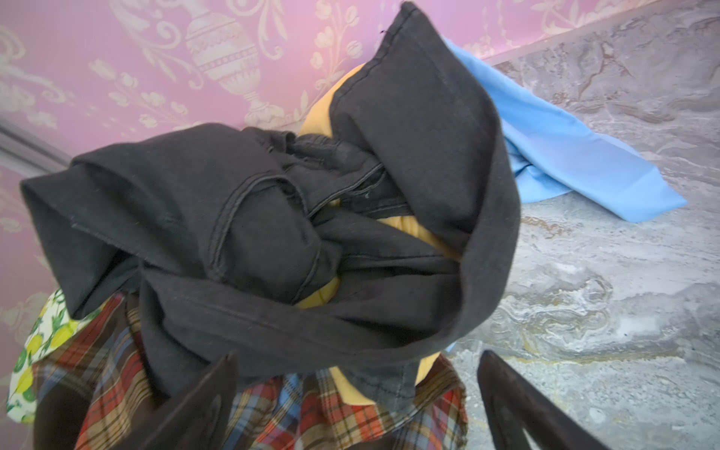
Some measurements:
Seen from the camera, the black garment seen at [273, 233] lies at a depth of 0.181 meters.
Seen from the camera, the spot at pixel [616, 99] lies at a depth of 0.316 meters.
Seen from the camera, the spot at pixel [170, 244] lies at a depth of 0.190 meters.
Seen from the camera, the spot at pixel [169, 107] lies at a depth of 0.370 meters.
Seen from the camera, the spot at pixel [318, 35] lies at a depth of 0.328 meters.
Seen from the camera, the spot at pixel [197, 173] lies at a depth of 0.184 meters.
